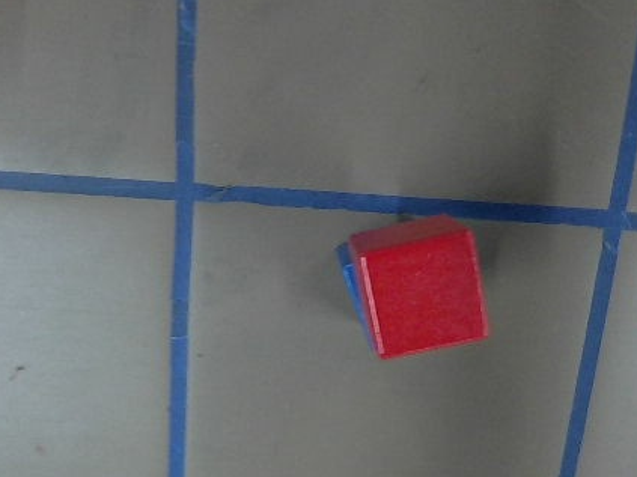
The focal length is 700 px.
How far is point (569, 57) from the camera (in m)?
0.364
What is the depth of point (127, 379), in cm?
41.1
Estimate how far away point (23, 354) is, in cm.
40.7
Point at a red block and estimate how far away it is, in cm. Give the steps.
Pixel: (416, 268)
Opposite edges: (362, 297), (479, 274)
Apparent size = √((479 - 362)² + (297 - 274)²) = 119 px
Actual size ≈ 5.1 cm
Distance from the camera = focal length · actual size / apparent size = 700 · 5.1 / 119 = 30.0 cm
